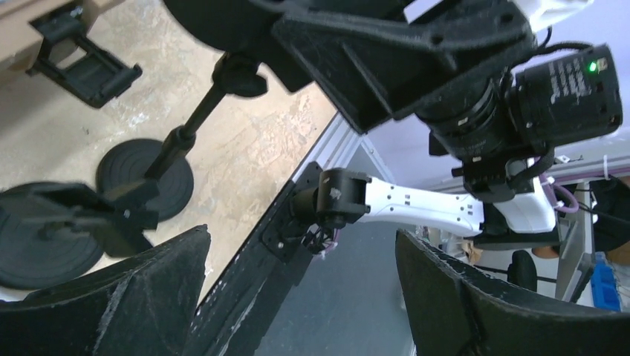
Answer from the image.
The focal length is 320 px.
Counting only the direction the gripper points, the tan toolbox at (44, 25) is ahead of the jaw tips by 153 millimetres.
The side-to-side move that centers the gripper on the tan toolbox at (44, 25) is 188 millimetres to the left.
